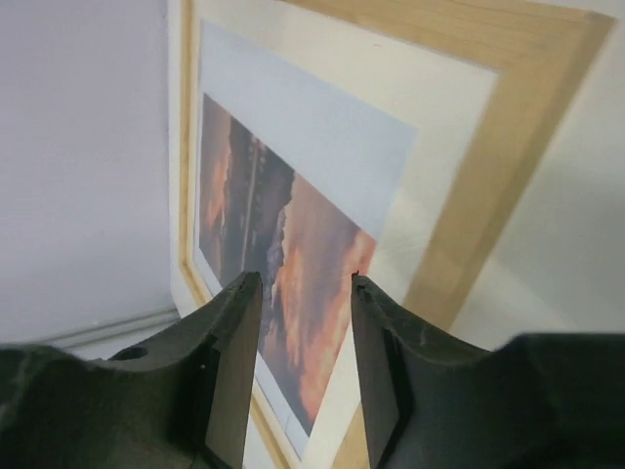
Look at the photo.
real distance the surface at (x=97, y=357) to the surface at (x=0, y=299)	17.7 cm
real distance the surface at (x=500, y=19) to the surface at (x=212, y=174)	33.4 cm
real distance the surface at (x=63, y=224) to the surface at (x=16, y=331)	22.1 cm
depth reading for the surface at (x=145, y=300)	74.6 cm
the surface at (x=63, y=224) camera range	58.1 cm
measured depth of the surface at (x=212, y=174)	41.9 cm
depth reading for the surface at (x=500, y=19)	13.6 cm
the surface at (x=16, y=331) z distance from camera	63.6 cm
